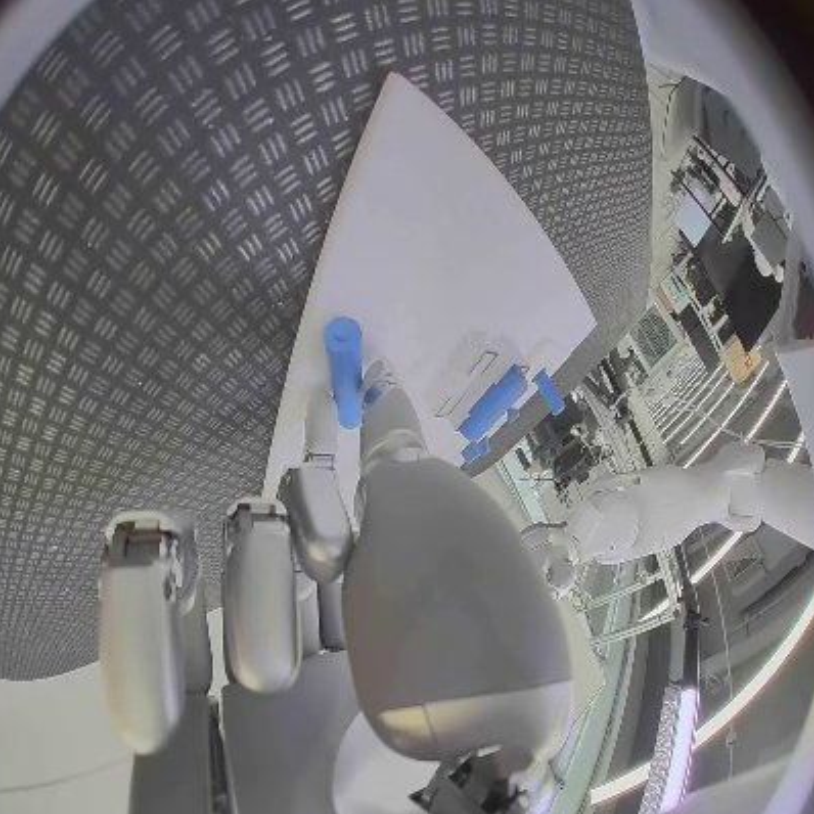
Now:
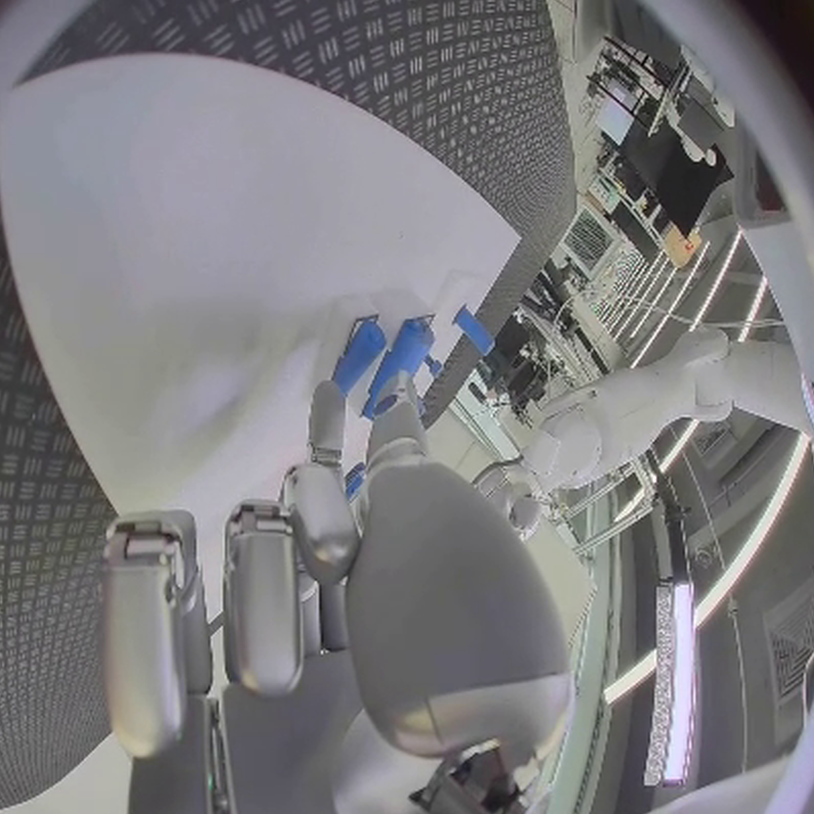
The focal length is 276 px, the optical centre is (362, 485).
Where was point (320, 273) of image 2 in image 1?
[474, 307]
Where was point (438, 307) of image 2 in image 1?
[530, 362]
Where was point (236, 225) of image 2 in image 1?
[450, 254]
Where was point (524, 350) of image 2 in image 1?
[575, 430]
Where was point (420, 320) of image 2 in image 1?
[520, 368]
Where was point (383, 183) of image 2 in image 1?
[525, 260]
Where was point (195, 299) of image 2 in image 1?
[411, 287]
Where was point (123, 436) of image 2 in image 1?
[322, 357]
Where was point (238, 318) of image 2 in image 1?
[424, 314]
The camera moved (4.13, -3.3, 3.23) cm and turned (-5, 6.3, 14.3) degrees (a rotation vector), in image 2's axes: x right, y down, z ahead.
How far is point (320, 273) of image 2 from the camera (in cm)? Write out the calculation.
Match in image 1: (474, 307)
Lens distortion: too large to triangulate
Depth ~ 9.7 cm
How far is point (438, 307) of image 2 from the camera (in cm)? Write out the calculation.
Match in image 1: (530, 362)
Lens distortion: too large to triangulate
Depth ~ 20.3 cm
